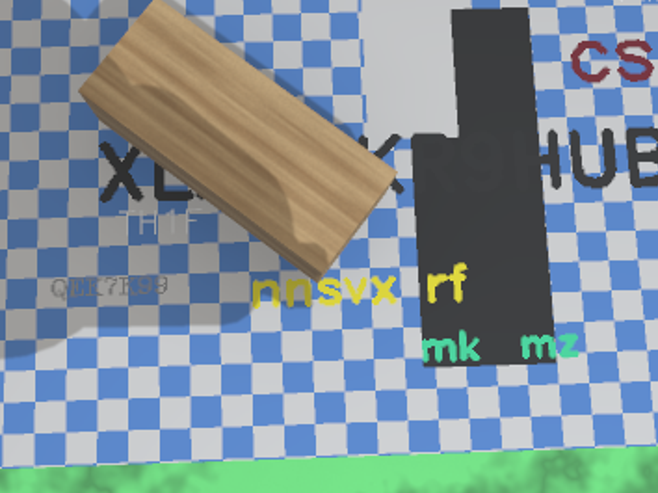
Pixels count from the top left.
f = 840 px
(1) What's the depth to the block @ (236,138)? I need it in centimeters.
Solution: The camera is 20.8 cm from the block @ (236,138).
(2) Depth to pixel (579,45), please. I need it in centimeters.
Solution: 24.3 cm from the camera.
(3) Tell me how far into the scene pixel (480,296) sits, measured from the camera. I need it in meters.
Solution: The camera is 0.231 m from pixel (480,296).
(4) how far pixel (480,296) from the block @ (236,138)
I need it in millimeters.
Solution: It comes to 79 mm.
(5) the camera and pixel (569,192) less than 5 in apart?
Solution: no
